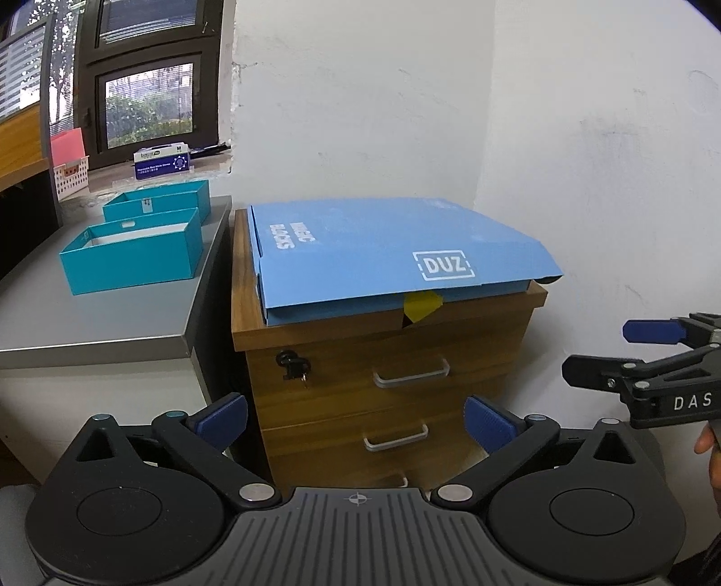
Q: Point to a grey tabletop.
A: (90, 311)
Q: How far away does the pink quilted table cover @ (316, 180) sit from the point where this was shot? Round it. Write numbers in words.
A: no pink quilted table cover in this image
